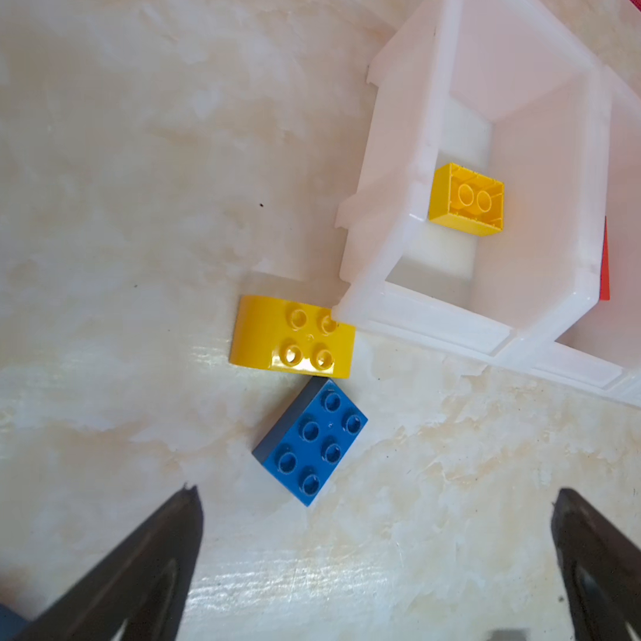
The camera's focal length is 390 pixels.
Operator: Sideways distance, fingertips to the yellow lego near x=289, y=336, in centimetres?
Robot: 4.0 cm to the left
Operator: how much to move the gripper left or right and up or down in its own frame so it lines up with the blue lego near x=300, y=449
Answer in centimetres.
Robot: 3.4 cm to the left and 6.2 cm down
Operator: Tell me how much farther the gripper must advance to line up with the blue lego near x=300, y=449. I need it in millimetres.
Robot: about 73 mm
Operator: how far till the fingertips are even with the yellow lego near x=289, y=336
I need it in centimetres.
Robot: about 9.6 cm
